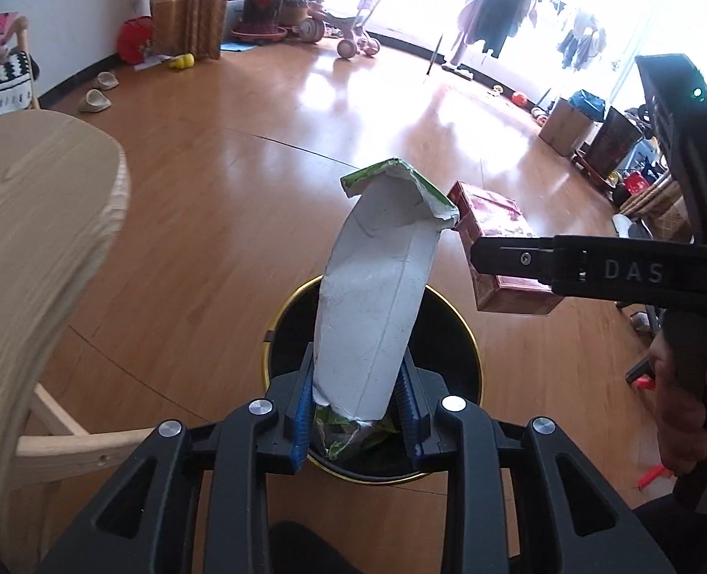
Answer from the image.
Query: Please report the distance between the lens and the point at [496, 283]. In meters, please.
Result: Its depth is about 0.14 m.
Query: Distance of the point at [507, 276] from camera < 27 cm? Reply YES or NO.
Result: YES
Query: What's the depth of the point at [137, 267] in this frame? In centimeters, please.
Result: Close to 54 cm.
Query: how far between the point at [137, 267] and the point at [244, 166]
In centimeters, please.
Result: I'd say 43 cm.
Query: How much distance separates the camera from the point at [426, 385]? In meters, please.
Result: About 0.09 m.
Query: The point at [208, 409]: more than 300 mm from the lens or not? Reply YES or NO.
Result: YES
